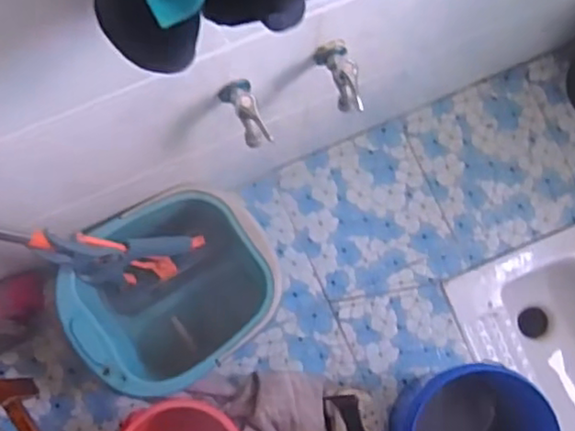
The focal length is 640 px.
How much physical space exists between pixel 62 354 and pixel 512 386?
2.862 feet

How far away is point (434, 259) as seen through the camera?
1.331 m

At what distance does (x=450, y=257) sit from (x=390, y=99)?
1.164 ft

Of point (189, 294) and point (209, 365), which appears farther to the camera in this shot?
point (189, 294)

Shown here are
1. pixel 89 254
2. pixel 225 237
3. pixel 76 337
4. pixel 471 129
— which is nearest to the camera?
pixel 89 254

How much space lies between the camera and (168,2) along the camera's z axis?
34.8cm

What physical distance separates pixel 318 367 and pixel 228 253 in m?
0.299

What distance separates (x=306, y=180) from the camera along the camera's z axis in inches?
53.31

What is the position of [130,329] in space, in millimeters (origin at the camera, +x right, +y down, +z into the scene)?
(-304, 225, 1238)

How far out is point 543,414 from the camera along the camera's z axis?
1.021 m

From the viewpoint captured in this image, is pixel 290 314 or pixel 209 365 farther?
pixel 290 314

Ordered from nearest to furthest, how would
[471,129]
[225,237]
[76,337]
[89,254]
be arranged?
[89,254] < [76,337] < [225,237] < [471,129]

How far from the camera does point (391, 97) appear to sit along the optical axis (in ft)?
4.426

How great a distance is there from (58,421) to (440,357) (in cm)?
78.5

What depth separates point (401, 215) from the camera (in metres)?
1.347

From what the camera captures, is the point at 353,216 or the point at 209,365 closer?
the point at 209,365

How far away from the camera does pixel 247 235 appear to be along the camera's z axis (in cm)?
114.6

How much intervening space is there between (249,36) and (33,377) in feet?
2.782

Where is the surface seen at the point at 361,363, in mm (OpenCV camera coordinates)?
(154, 309, 1291)

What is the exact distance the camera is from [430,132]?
1397 millimetres

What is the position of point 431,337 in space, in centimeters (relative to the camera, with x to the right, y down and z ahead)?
(30.2, 25.9, 130.8)

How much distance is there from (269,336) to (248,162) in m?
0.354

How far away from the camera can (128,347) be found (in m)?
1.144
